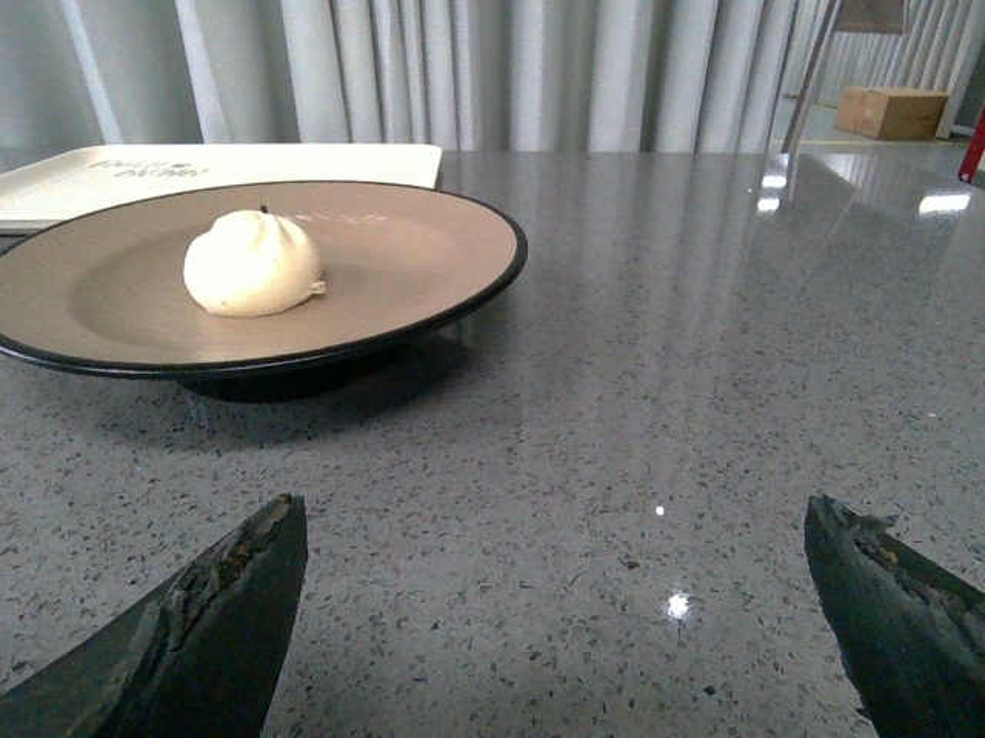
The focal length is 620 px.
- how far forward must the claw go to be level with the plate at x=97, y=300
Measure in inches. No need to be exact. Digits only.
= 7
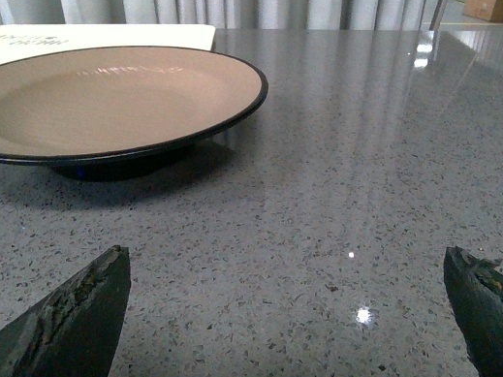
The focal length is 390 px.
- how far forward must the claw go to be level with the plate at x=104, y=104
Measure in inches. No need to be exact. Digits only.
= 9
